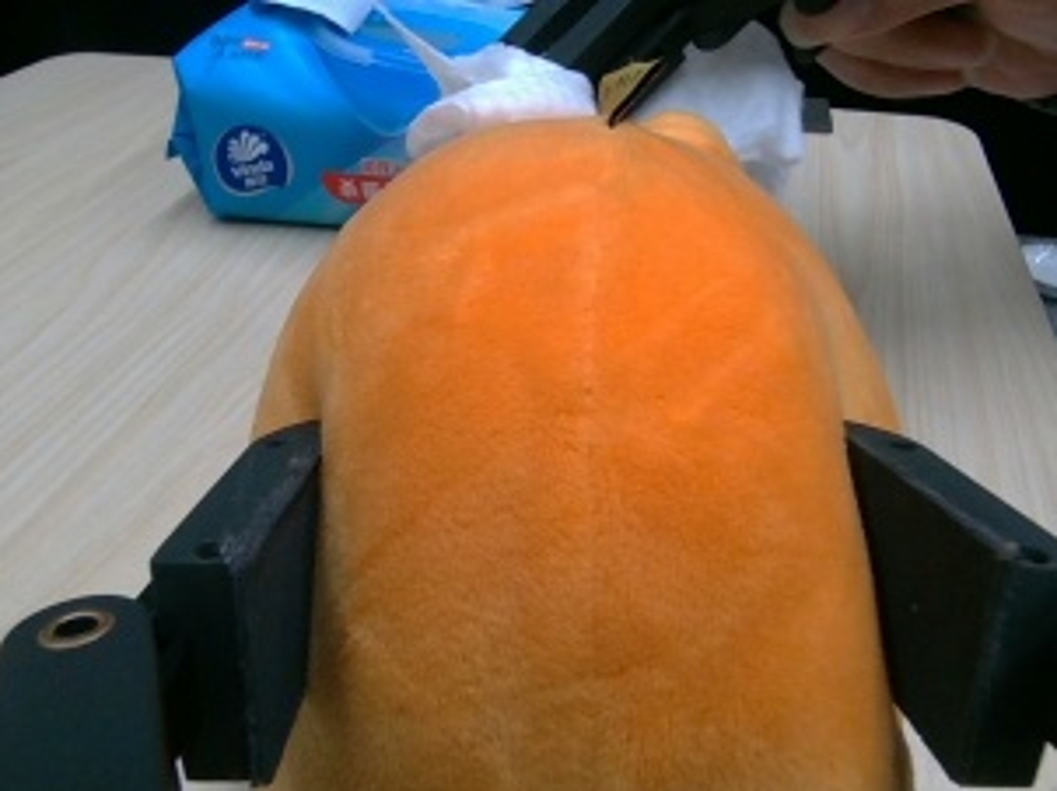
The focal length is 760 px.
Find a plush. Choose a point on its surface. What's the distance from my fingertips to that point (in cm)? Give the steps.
Where the fingertips would meet: pixel (575, 470), depth ≈ 11.4 cm
Plush: pixel (575, 358), depth ≈ 7.4 cm
Ahead = object depth - fingertip depth = 7.4 - 11.4 = -4.0 cm
Right of the fingertips ≈ -0.3 cm
Down from the fingertips ≈ -1.3 cm
Distance = √(ahead² + right² + down²) = √((-4.0)² + (-0.3)² + (-1.3)²) = 4.2 cm
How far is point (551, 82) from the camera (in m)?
0.15
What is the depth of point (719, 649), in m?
0.07
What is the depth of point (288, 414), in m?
0.10
